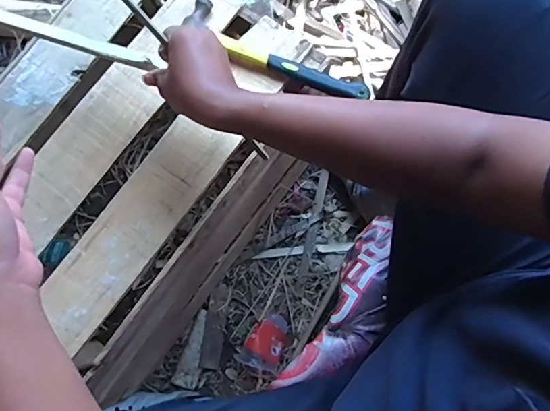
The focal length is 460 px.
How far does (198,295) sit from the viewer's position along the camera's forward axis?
0.867 metres

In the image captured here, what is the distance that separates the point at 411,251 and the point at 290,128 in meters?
0.256

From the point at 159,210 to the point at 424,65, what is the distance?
1.170 feet

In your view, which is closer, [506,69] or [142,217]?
[506,69]

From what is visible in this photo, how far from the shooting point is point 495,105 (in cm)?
49.9

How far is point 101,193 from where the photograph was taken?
92.8cm

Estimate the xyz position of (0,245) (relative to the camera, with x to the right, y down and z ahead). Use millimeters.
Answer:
(-187, 27, 309)

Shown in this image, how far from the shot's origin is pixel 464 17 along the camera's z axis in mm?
478

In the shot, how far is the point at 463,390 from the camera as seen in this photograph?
318 mm

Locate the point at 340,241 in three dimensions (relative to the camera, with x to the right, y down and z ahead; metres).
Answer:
(0.131, 0.073, 0.917)

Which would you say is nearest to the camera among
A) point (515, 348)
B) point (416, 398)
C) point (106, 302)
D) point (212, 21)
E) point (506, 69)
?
point (515, 348)

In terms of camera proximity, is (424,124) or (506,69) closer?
(424,124)

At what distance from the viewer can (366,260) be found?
69.4cm

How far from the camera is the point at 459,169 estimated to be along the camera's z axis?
37.9cm

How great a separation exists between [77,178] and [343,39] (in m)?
0.640

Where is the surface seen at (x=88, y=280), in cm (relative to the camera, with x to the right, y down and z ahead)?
(-23.2, 9.3, 56.2)

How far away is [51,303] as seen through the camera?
558 mm

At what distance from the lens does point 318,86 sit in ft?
1.936

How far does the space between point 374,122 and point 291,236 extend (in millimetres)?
513

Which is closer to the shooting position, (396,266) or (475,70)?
(475,70)

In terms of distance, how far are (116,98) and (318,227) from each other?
46.4cm

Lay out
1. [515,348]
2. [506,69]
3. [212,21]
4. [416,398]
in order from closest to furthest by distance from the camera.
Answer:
[515,348] < [416,398] < [506,69] < [212,21]

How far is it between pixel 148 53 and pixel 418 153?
0.330 m
